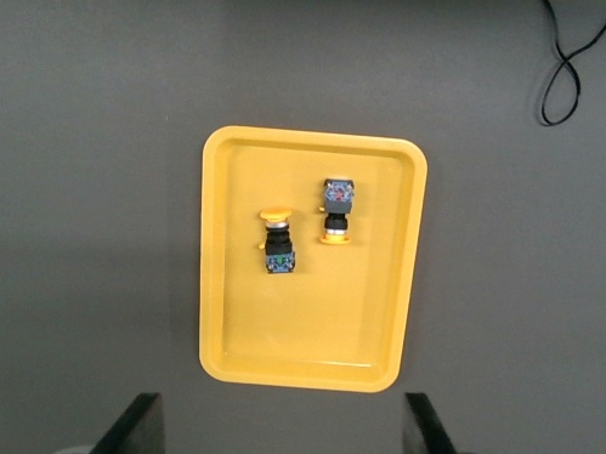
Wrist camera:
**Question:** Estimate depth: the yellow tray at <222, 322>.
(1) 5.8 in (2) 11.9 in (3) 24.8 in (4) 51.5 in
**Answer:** (3)

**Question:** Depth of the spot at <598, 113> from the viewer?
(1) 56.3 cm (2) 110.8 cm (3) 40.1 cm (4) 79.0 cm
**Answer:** (1)

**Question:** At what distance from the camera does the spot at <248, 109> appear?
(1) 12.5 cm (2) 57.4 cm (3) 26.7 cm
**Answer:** (2)

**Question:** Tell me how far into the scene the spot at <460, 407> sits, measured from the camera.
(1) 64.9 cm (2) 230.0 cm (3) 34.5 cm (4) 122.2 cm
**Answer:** (1)

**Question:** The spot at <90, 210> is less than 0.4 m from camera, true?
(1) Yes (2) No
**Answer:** (2)

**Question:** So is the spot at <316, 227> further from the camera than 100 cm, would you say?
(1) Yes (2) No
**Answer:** (2)

